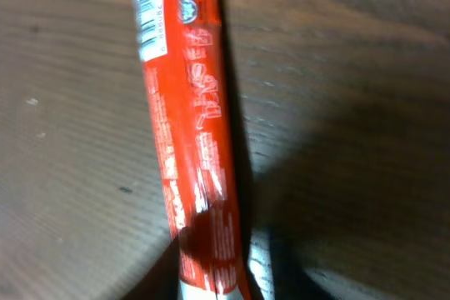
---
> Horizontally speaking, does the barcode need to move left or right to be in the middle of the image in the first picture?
right
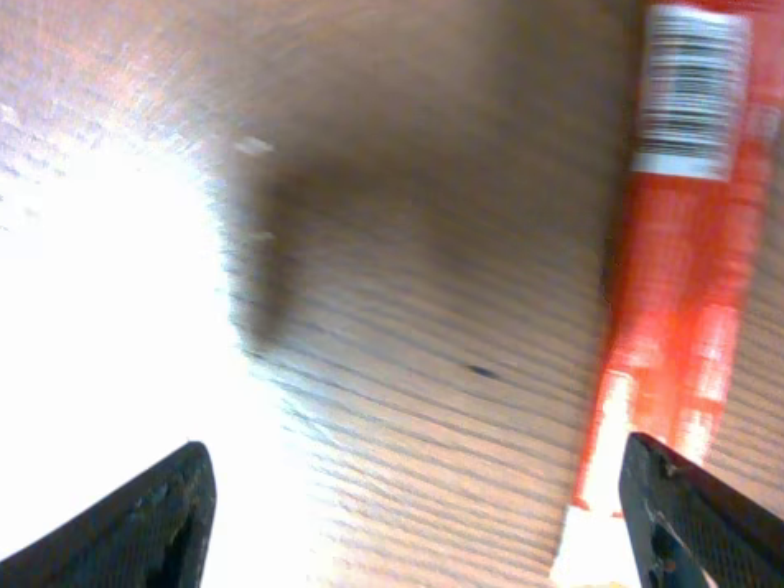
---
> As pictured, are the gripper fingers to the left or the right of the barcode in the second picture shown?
left
